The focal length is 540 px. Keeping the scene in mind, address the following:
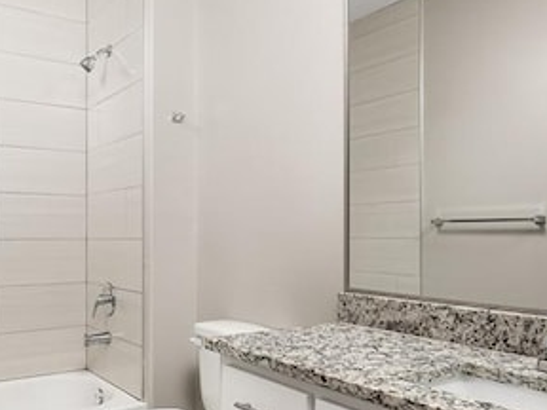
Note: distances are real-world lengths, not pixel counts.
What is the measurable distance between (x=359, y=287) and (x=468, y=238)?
39 centimetres

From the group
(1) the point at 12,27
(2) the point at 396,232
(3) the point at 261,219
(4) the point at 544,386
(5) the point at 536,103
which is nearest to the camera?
(4) the point at 544,386

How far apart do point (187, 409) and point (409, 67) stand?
178 cm

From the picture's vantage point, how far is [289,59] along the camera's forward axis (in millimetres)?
2081

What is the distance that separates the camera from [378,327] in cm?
169

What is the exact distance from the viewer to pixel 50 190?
282 cm

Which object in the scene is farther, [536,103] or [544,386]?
[536,103]

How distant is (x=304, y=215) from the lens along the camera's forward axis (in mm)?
1998

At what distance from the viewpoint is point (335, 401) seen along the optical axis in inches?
44.1

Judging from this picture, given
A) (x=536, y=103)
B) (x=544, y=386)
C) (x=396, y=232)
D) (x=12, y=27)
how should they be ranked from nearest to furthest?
(x=544, y=386), (x=536, y=103), (x=396, y=232), (x=12, y=27)

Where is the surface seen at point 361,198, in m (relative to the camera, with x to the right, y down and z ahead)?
(0.28, -0.02, 1.80)

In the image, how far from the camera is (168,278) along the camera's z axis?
2445 millimetres

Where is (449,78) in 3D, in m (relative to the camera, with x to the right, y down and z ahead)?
(0.48, -0.35, 1.61)

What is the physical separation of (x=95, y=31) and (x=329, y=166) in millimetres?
1758

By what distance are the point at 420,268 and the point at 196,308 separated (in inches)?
48.8

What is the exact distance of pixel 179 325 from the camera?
2.47 metres

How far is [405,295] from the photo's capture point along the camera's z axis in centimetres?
166

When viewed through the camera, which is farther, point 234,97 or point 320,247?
point 234,97

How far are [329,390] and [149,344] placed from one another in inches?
56.8

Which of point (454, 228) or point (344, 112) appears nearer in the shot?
point (454, 228)

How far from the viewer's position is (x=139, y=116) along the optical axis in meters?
2.49

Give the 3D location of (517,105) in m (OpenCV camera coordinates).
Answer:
(0.60, -0.24, 1.46)

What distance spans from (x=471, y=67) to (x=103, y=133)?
1903mm
